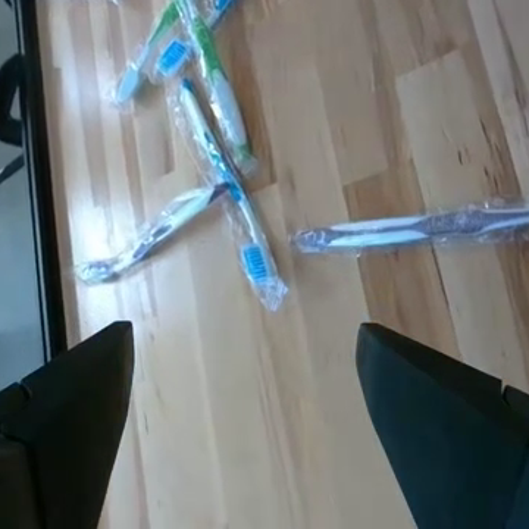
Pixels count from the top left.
the plastic-wrapped toothbrush at (x=100, y=271) depth - 17.3 inches
end effector lateral offset to the plastic-wrapped toothbrush at (x=100, y=271) - left 4.4 inches
